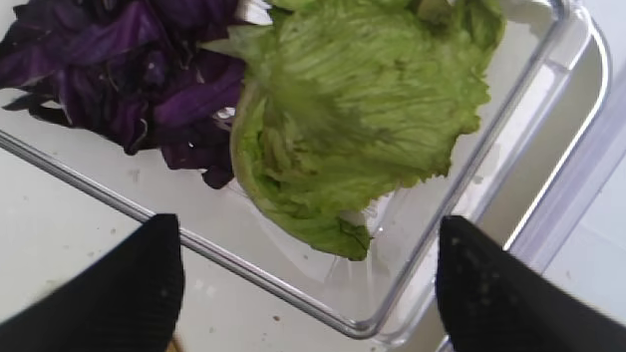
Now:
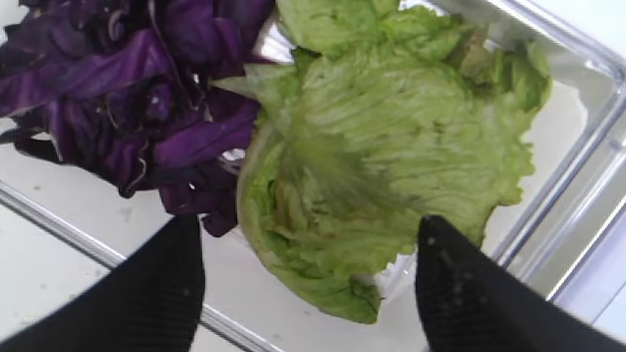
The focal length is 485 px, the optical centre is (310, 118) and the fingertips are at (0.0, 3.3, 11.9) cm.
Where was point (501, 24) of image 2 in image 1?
out of view
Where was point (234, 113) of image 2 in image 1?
[223, 73]
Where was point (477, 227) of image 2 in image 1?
[442, 155]
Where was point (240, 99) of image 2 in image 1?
[226, 59]
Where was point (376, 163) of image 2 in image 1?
[346, 102]
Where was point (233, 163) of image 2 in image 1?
[226, 120]
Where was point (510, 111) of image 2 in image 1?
[465, 47]
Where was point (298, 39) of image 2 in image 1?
out of view
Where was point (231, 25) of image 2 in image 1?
out of view
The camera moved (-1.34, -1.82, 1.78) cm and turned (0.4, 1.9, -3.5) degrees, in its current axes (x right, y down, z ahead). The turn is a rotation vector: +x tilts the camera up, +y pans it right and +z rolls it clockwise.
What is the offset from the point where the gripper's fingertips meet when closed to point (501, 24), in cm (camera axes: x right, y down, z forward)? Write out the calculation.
Same point in image 1: out of view, so can't triangulate
Estimated depth ~ 15.8 cm
Right of the camera = (x - centre x) * depth / focal length = (501 - 310) * 15.8 / 485 = 6.2 cm
Down from the camera = (y - centre y) * depth / focal length = (24 - 118) * 15.8 / 485 = -3.1 cm
From the fingertips = (right, down, depth) - fingertips = (6.2, -3.1, 15.8) - (0.0, 3.3, 11.9) = (6.2, -6.4, 3.9) cm
Would closing now pinch that exact spot? no
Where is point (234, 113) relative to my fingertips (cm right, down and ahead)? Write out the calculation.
Same point in image 1: (223, 73)
Lens distortion: small
With the camera's turn undone = (223, 73) rotated by (-0.4, -1.9, 3.5) degrees = (209, 70)
Shift in y = 70 - 113 = -43 px
Pixels from centre = 70 - 118 = -48 px
Depth = (focal length * move down - pixels from centre * move ahead) / shift = (485 * (-1.82) - (-48) * 1.78) / (-43) = (-882.7 - (-85.44)) / (-43) = -797.26 / (-43) = 18.5 cm
Right of the camera = (x - centre x) * depth / focal length = (234 - 310) * 18.5 / 485 = -2.9 cm
Down from the camera = (y - centre y) * depth / focal length = (113 - 118) * 18.5 / 485 = -0.2 cm
From the fingertips = (right, down, depth) - fingertips = (-2.9, -0.2, 18.5) - (0.0, 3.3, 11.9) = (-2.9, -3.5, 6.6) cm
Would closing now pinch that exact spot? no
